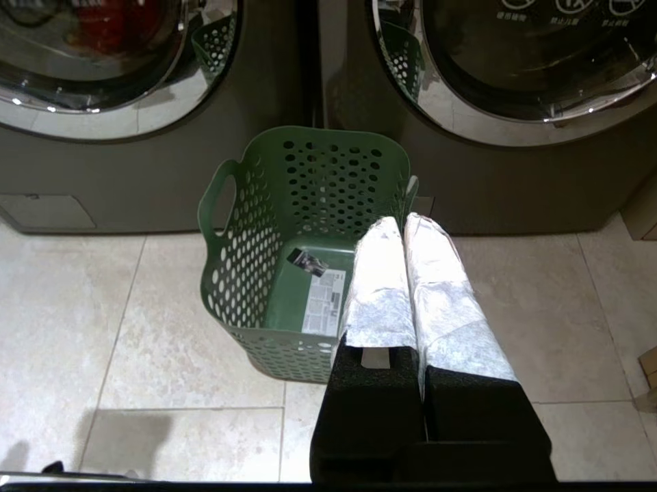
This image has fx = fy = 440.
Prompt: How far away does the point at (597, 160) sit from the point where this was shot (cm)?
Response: About 76.2 centimeters

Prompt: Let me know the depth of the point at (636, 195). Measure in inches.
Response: About 36.1 inches

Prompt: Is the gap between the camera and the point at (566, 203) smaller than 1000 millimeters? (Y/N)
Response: Y

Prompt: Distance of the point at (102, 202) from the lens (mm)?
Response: About 907 millimeters

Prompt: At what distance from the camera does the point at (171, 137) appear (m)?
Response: About 0.775 meters

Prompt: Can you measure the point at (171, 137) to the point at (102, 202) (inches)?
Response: About 9.5 inches

